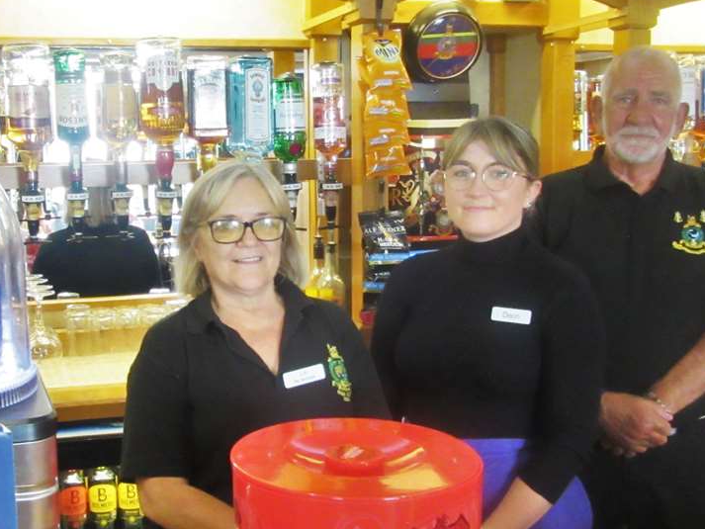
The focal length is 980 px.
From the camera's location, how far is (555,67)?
4183mm

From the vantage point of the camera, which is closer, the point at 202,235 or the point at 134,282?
the point at 202,235

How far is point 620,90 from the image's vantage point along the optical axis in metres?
2.84

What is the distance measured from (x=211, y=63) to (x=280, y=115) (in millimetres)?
318

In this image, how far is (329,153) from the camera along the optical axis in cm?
338

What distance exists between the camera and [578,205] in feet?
9.25

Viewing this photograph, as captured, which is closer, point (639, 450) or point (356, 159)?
point (639, 450)

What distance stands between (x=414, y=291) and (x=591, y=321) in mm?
389

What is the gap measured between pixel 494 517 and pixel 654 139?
1.26 meters

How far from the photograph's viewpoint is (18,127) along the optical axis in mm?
2855

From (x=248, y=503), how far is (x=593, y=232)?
1.86m

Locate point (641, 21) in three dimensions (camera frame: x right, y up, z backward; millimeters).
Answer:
(1025, 871, -3627)

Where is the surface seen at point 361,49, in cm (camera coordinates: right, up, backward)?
(3, 72, -331)

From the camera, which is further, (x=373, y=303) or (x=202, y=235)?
(x=373, y=303)

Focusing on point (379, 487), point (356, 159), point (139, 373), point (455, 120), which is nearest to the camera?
point (379, 487)

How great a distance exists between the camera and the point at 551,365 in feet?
7.06

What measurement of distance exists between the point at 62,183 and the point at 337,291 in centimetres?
104

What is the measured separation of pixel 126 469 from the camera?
1832 millimetres

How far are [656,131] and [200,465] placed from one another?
161 cm

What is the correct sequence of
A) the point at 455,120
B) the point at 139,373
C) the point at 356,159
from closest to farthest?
the point at 139,373 → the point at 356,159 → the point at 455,120

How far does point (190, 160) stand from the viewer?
126 inches

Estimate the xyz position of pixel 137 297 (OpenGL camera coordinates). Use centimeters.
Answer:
(-79, -12, -351)

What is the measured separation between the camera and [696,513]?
9.12ft
